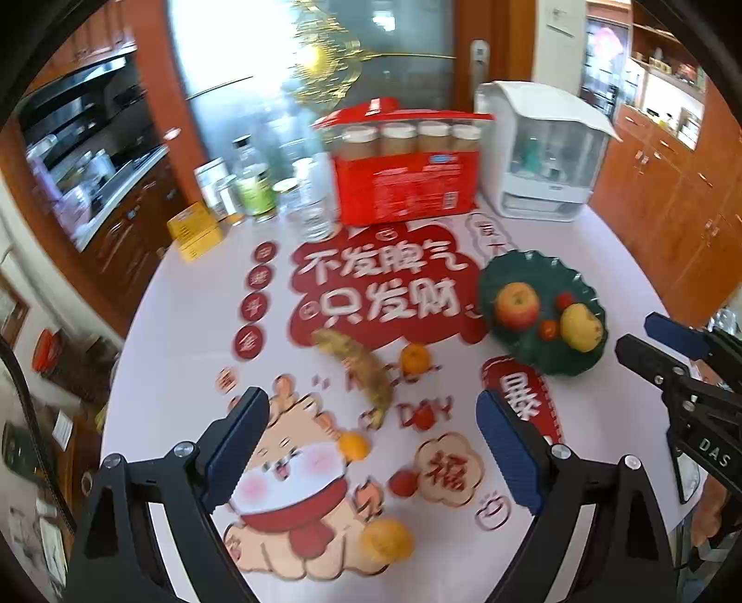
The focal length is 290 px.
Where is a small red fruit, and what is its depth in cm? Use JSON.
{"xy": [563, 300], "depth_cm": 38.0}
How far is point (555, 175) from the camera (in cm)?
44.0
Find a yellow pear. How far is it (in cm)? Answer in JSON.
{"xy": [581, 327], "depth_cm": 31.6}
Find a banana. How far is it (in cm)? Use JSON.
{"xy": [357, 366], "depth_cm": 34.1}
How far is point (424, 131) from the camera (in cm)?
41.2
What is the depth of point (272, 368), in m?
0.377
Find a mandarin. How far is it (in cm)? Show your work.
Location: (414, 358)
Edges: (399, 359), (431, 359)
Size in pixels = 431 − 399 = 32 px
True size ≈ 3.9 cm
Distance from the camera = focal length × true size / size in pixels = 290 × 3.9 / 32 = 35.3 cm
